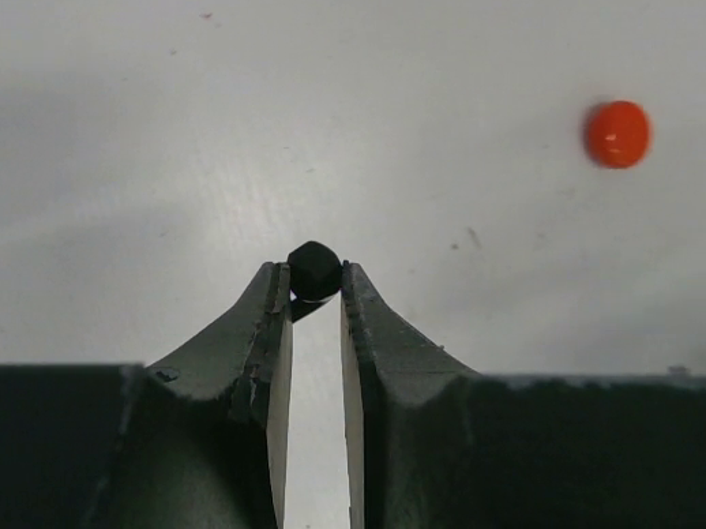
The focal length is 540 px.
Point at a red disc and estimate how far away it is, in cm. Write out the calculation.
Location: (618, 128)
Endpoints: (618, 101), (618, 168)
Size in pixels = 168 - 101 = 67 px
Physical size ≈ 4.7 cm
Distance from the camera = focal length × physical size / size in pixels = 540 × 4.7 / 67 = 37.9 cm
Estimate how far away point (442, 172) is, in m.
0.346
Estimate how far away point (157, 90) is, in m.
0.285
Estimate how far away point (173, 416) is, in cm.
4.2
